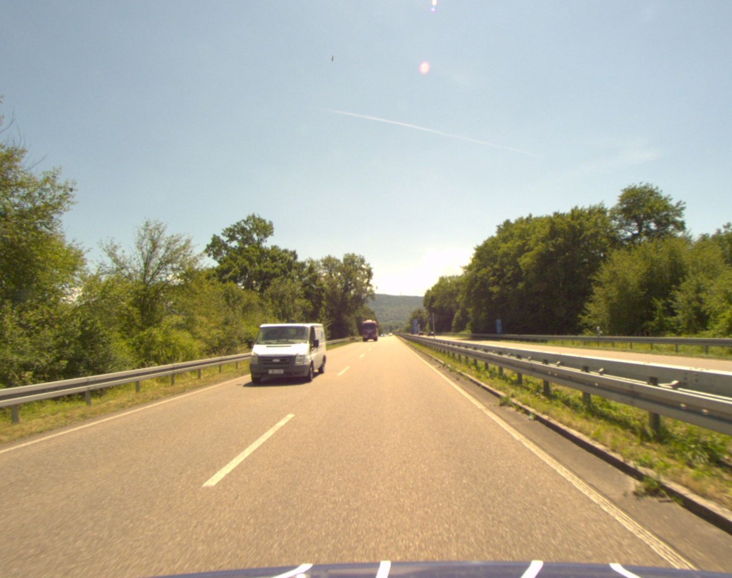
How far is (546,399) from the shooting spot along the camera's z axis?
29.6ft

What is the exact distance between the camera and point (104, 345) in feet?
51.3

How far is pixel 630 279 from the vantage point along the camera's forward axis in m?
32.4

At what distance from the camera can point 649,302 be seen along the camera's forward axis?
33.1 metres

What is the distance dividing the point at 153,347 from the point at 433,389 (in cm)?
1342

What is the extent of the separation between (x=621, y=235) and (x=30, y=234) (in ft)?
154

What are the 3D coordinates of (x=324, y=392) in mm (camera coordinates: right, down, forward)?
(-1154, 2964, 12618)

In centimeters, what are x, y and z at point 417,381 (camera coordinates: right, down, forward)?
(171, 303, 1422)

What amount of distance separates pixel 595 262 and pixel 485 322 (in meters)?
32.3

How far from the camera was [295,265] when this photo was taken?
54.7 metres

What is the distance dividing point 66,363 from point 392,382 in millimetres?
9693

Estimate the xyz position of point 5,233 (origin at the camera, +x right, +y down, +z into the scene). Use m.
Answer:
(-10.20, -1.49, 13.48)

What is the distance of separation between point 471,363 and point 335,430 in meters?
12.2

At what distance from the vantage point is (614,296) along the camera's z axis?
32.5 m

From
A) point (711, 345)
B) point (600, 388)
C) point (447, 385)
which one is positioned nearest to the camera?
point (600, 388)

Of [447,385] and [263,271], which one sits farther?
[263,271]

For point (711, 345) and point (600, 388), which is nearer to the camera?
point (600, 388)

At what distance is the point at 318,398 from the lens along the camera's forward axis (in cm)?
1134

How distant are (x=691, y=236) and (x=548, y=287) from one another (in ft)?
44.4

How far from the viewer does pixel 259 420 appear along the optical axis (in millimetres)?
8785

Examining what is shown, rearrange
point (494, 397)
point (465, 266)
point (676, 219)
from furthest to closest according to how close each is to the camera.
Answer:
point (465, 266)
point (676, 219)
point (494, 397)

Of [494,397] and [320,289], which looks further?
[320,289]

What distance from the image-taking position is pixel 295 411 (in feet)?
31.2
